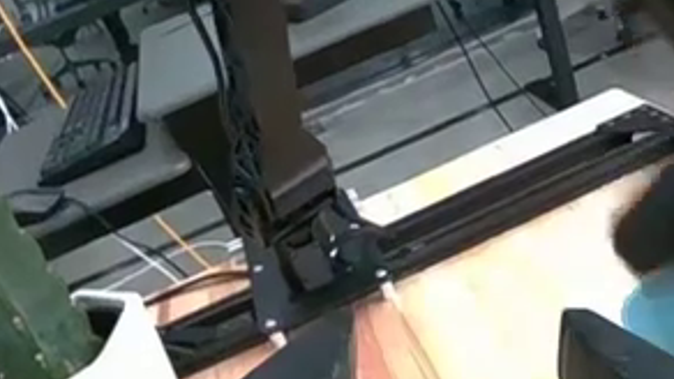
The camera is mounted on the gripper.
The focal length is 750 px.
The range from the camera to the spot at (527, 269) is 626 mm.
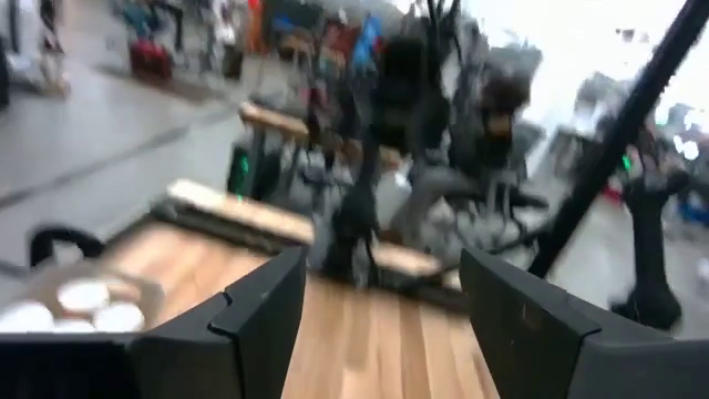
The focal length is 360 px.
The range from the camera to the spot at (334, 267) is 690 mm.
